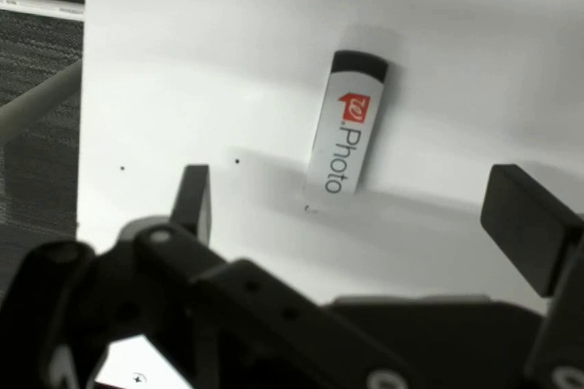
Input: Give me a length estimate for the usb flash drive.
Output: I'd guess 2.2 in.
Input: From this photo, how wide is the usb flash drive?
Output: It's about 0.8 in across.
